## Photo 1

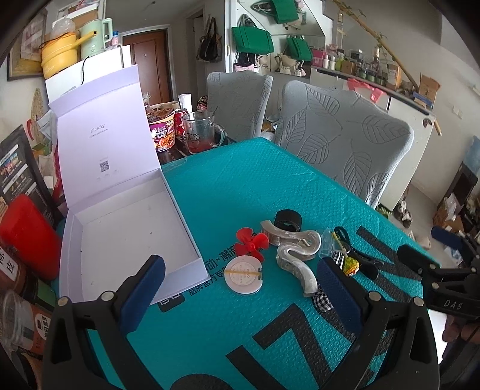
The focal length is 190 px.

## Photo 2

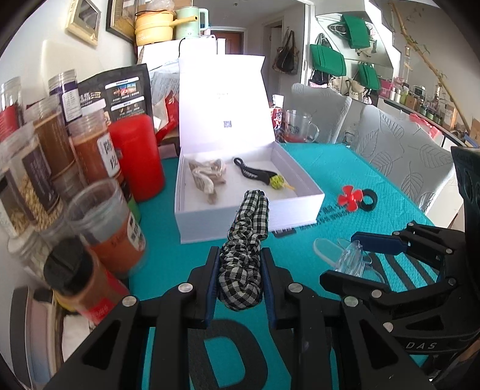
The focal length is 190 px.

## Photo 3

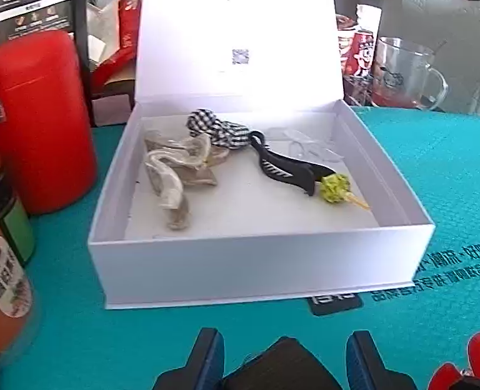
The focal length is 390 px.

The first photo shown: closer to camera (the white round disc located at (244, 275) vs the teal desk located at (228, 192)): white round disc
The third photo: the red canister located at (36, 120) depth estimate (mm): 278
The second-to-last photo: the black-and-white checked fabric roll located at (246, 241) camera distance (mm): 116
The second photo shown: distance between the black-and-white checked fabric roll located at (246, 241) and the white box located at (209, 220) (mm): 134
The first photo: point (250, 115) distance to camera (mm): 737
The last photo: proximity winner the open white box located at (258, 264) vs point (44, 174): open white box located at (258, 264)
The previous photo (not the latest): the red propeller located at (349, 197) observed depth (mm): 323
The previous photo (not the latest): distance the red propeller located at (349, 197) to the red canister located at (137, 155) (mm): 395
